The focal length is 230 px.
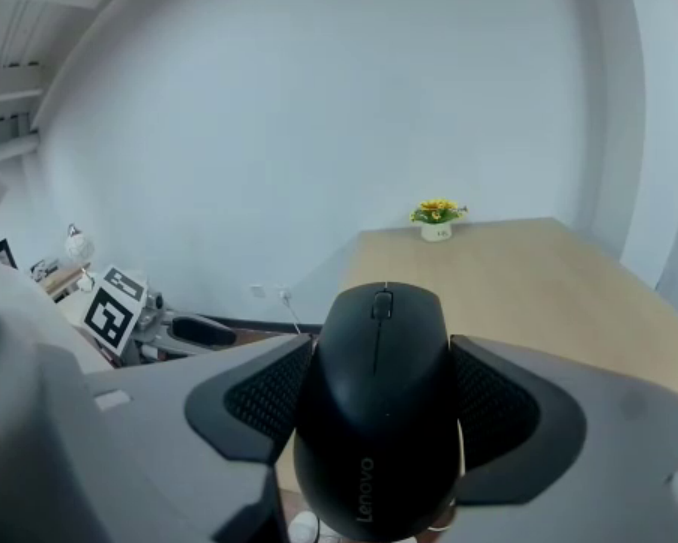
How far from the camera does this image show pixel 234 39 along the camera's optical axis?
28.94 inches

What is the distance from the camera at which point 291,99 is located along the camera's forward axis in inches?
33.31

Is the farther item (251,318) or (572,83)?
(251,318)

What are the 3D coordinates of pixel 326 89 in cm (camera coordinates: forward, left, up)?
(78.5, 8.8, 76.5)

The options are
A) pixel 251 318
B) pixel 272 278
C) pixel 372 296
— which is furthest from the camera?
pixel 251 318

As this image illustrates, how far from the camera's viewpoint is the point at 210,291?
1.715m

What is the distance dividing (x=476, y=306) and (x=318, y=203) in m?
0.843

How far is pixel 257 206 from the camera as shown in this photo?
3.911ft

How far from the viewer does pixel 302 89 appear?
80.8 centimetres

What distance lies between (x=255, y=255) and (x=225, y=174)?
0.497m

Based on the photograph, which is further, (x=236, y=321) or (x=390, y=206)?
(x=236, y=321)

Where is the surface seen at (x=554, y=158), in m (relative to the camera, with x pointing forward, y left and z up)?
(0.638, -0.948, 0.477)

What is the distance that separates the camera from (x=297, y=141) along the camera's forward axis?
946mm

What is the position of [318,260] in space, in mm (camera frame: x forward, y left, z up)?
(1269, 113, 60)

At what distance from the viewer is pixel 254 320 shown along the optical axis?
1739mm

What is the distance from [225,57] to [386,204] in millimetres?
1112

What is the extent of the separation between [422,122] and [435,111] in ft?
0.239

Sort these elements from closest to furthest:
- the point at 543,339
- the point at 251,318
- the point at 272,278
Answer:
the point at 543,339, the point at 272,278, the point at 251,318

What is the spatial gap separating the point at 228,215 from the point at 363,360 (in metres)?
1.402

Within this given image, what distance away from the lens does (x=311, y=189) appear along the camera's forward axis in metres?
1.058

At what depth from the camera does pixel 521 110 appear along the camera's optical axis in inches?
23.21

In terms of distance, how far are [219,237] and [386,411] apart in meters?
1.541

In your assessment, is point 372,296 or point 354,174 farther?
point 354,174
